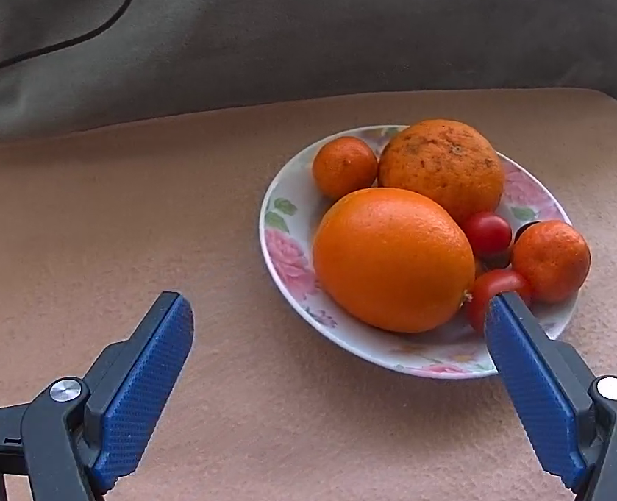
Out of the spot at pixel (150, 447) and the spot at pixel (557, 197), which one is the farther away? The spot at pixel (557, 197)
Between the spot at pixel (129, 21) and the spot at pixel (29, 386), which is at greater depth? The spot at pixel (129, 21)
What's the difference between how far the spot at pixel (206, 81) is and how far the spot at pixel (509, 410) is from the camera? Round it. About 9 centimetres
How far away from the viewer does the spot at pixel (111, 332) sit? Round it. About 21 centimetres
